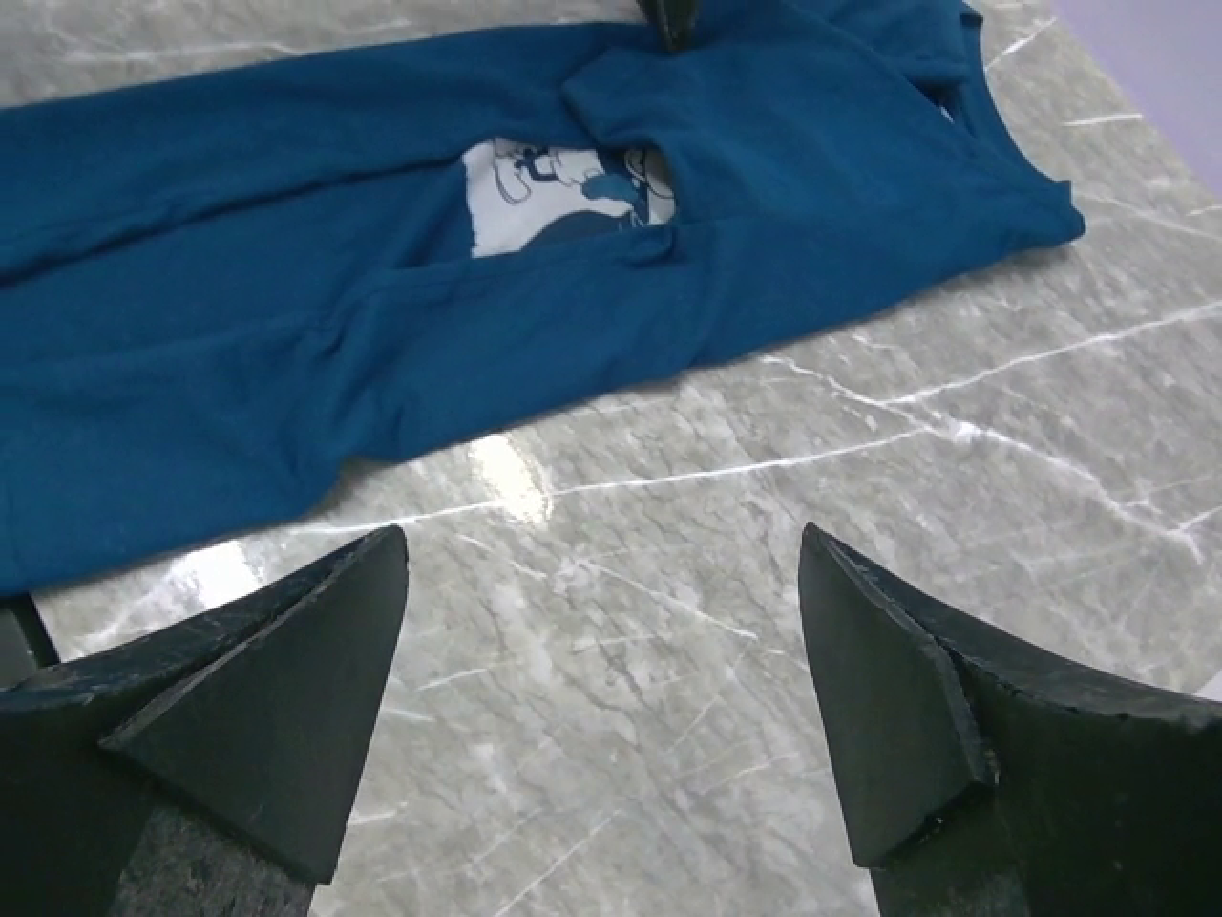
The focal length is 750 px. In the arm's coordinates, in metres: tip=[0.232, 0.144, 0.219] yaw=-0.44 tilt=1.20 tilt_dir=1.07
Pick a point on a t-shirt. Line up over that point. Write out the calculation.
T-shirt: at (287, 268)
Spot straight below the gripper: (553, 638)
Error right in the image ≈ -0.141 m
Error up in the image ≈ 0.179 m
Image right, in the arm's axes = (cos(yaw), sin(yaw)) = (cos(-0.44), sin(-0.44)) = (0.905, -0.426)
Image up, in the arm's axes = (-sin(yaw), cos(yaw)) = (0.426, 0.905)
Move = error right * image right + error up * image up = -0.141 * (0.905, -0.426) + 0.179 * (0.426, 0.905) = (-0.051, 0.222) m
Goal = tip + move = (0.232, 0.144) + (-0.051, 0.222) = (0.181, 0.366) m
Distance to move = sqrt((-0.051)^2 + 0.222^2) = 0.228 m
Lined up before the move (within 0.02 m)? 0.228 >= 0.02, so no
